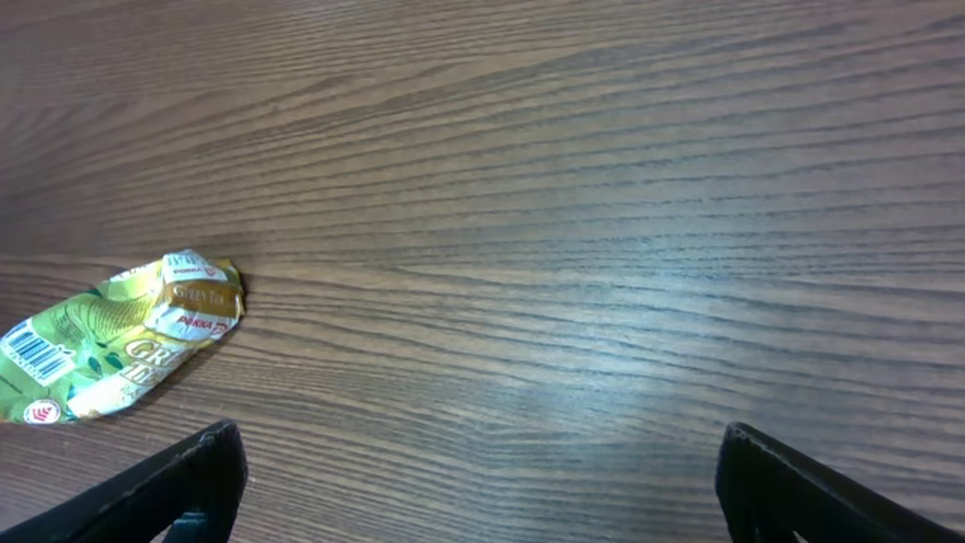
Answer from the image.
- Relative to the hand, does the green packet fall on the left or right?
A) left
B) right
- A
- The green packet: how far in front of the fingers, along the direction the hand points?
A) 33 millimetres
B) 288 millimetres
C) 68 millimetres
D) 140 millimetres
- D
